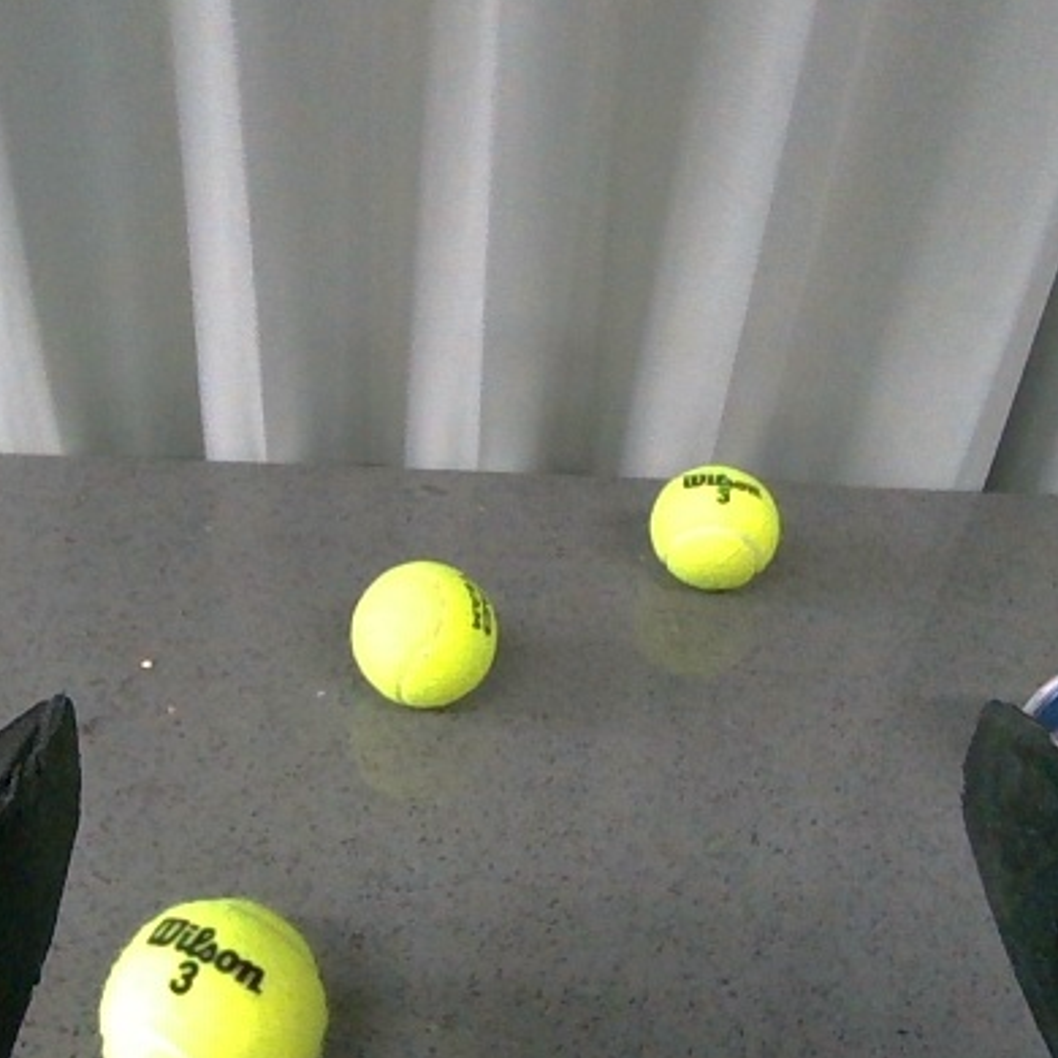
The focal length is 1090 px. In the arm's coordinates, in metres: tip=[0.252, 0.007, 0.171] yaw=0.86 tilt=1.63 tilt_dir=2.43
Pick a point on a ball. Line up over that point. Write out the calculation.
Ball: at (212, 1002)
Going straight down, the gripper lands: below the image
Gap right in the image ~ -0.060 m
Gap up in the image ~ 0.129 m
Image right, in the arm's axes = (cos(yaw), sin(yaw)) = (cos(0.86), sin(0.86)) = (0.652, 0.758)
Image up, in the arm's axes = (-sin(yaw), cos(yaw)) = (-0.758, 0.652)
Move = gap right * image right + gap up * image up = -0.060 * (0.652, 0.758) + 0.129 * (-0.758, 0.652) = (-0.137, 0.039) m
New position = tip + move = (0.252, 0.007) + (-0.137, 0.039) = (0.115, 0.046) m
Distance to move = sqrt((-0.137)**2 + 0.039**2) = 0.142 m
Lined up to begin with (within 0.02 m)? 0.142 >= 0.02, so no
